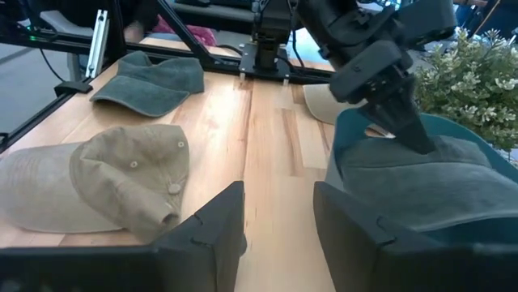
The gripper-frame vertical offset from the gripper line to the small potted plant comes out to 1 centimetre up.
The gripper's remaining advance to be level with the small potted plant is 24 centimetres.
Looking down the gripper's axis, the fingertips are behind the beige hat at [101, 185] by 14 centimetres.
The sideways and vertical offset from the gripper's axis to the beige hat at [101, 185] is 17 centimetres left and 7 centimetres down.
